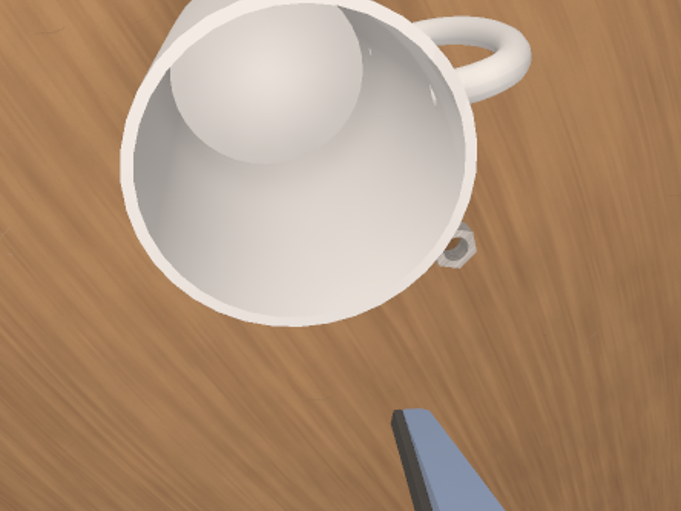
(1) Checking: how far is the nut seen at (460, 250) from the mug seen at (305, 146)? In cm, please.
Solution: 9.1
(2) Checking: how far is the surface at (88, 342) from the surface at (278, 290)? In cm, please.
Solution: 16.2
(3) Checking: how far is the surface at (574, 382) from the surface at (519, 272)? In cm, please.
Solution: 10.2
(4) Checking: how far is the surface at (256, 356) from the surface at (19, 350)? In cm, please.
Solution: 12.3
